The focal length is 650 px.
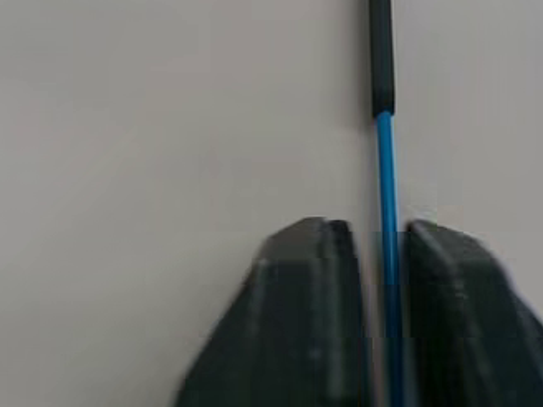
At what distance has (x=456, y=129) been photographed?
107 millimetres

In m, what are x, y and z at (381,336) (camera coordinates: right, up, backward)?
(0.016, -0.020, -0.095)

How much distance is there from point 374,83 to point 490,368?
0.057m

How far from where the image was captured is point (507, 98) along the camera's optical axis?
108 mm

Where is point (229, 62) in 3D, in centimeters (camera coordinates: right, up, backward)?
(-0.7, 2.4, -11.4)

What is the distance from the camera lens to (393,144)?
0.345ft

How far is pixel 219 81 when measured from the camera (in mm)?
113

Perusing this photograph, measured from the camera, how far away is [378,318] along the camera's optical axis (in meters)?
0.096

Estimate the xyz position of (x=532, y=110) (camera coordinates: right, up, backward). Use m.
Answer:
(0.045, 0.016, -0.108)

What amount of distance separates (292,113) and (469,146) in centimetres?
3.0

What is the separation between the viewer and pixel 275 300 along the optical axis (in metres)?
0.071

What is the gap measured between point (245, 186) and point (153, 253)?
1.8 centimetres

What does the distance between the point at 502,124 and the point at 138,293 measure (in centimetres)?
6.5

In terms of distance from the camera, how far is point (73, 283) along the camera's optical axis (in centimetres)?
10.2

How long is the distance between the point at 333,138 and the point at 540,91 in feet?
0.123

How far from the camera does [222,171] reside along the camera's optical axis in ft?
0.354

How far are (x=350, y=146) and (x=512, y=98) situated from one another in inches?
1.18

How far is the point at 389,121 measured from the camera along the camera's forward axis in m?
0.106
